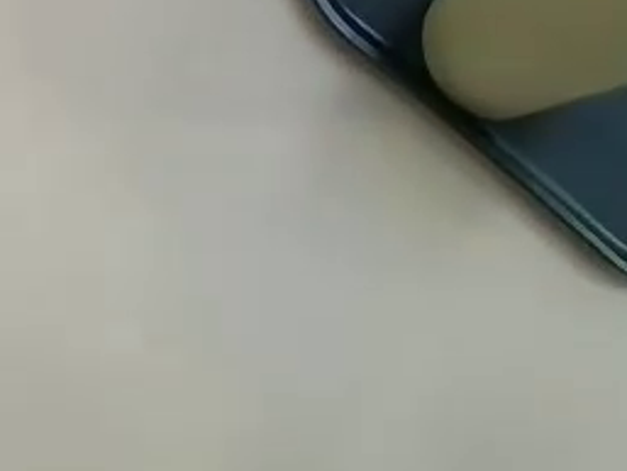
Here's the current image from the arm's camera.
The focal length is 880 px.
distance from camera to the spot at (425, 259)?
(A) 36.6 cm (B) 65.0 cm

(A)

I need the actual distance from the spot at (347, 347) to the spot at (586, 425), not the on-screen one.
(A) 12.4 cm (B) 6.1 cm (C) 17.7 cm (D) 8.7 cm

(A)

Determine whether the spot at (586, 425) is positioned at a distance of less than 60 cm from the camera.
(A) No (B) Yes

(B)

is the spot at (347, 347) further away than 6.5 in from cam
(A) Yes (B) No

(A)

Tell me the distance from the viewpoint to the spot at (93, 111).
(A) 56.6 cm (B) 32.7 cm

(B)

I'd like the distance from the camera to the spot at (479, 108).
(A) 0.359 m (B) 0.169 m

(A)

